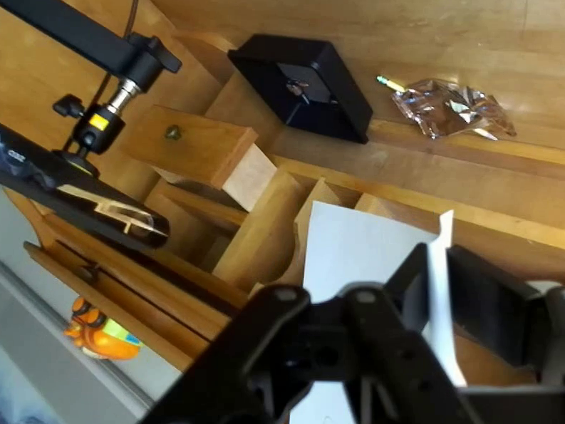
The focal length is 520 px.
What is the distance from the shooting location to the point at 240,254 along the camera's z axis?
26.41 inches

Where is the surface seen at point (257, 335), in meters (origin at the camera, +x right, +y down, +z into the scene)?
(-0.005, 0.025, 0.109)

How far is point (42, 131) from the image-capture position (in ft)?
2.48

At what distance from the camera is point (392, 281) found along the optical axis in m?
0.14

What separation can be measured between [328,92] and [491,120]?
237 mm

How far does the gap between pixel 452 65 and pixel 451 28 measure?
56mm

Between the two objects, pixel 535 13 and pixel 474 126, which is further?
pixel 474 126

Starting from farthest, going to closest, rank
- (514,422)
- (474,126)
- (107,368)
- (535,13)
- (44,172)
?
(107,368) > (474,126) > (535,13) > (44,172) > (514,422)

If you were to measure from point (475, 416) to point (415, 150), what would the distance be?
2.257 ft

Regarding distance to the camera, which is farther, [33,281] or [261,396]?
[33,281]

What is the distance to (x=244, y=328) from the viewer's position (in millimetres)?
111

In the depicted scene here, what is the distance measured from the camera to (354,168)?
787mm

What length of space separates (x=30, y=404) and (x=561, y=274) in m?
1.04

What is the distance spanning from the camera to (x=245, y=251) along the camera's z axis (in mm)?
673

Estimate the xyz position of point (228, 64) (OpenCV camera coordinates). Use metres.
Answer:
(-0.088, -0.245, 0.883)

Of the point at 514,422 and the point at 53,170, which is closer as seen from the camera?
the point at 514,422

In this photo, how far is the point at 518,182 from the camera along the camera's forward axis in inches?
24.30

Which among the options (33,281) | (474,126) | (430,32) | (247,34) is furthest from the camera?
(33,281)

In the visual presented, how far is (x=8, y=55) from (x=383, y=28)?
47.0 cm

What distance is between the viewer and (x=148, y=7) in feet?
2.82

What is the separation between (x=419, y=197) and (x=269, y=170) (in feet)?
0.74

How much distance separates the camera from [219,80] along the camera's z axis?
0.96 meters

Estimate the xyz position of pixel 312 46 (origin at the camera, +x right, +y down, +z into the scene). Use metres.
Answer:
(0.039, -0.212, 0.669)
